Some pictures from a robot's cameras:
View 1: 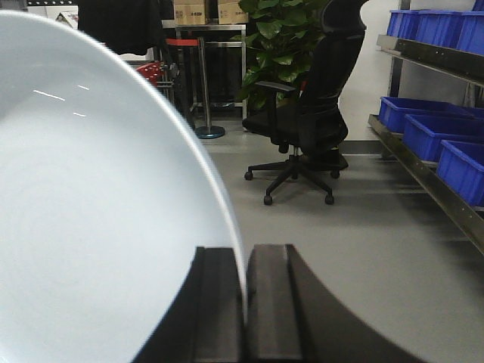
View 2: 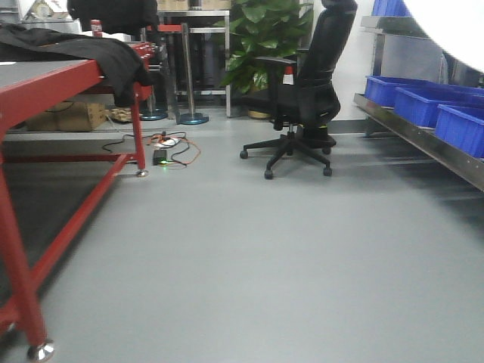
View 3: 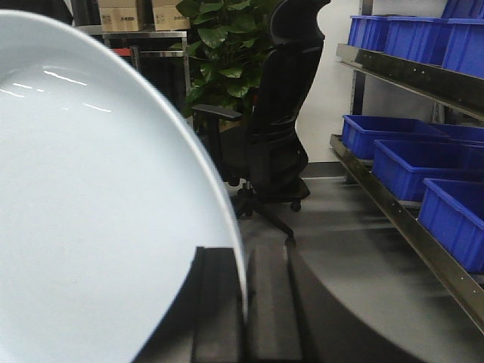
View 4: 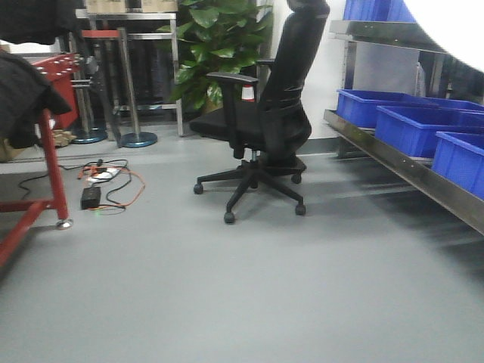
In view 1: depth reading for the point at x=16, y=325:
15 cm
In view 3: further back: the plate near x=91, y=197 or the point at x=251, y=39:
the point at x=251, y=39
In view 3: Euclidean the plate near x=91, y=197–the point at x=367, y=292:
165 cm
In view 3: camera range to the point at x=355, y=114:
245 cm
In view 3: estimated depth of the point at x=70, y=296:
14 cm
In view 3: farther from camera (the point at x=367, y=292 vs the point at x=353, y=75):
the point at x=353, y=75
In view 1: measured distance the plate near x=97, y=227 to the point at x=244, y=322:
8 cm
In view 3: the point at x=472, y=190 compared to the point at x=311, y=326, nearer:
the point at x=311, y=326
